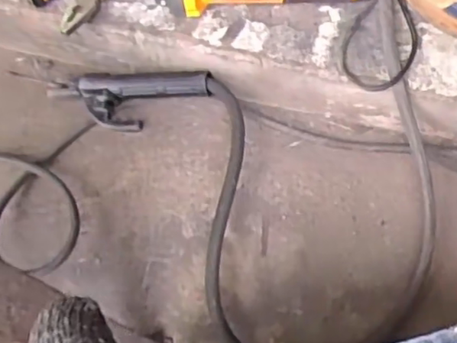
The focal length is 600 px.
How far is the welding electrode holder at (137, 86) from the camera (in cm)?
69.4
